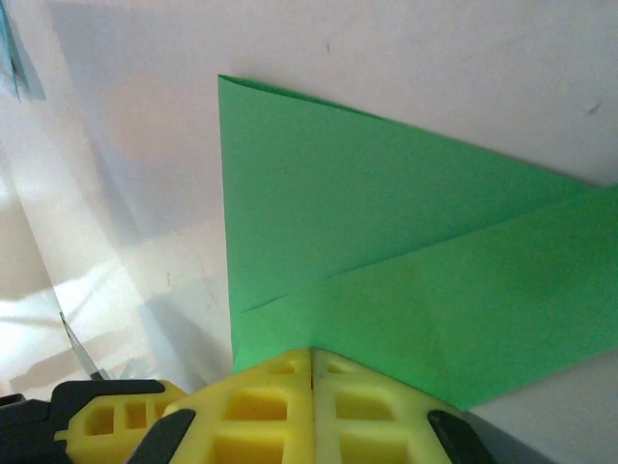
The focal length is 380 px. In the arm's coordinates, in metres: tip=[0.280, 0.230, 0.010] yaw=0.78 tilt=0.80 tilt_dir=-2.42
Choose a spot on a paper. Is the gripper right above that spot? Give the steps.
Paper: at (468, 318)
Where the gripper would land: (318, 363)
Gap right in the picture ~ 0.034 m
Gap up in the picture ~ 0.033 m
Picture right, in the arm's axes = (cos(yaw), sin(yaw)) = (cos(0.78), sin(0.78)) = (0.711, 0.703)
Picture up, in the arm's axes = (-sin(yaw), cos(yaw)) = (-0.703, 0.711)
Move = gap right * picture right + gap up * picture up = 0.034 * (0.711, 0.703) + 0.033 * (-0.703, 0.711) = (0.001, 0.047) m
Goal = tip + move = (0.280, 0.230) + (0.001, 0.047) = (0.281, 0.277) m
Distance to move = sqrt(0.001**2 + 0.047**2) = 0.047 m
Lined up (within 0.02 m)? 0.047 >= 0.02, so no
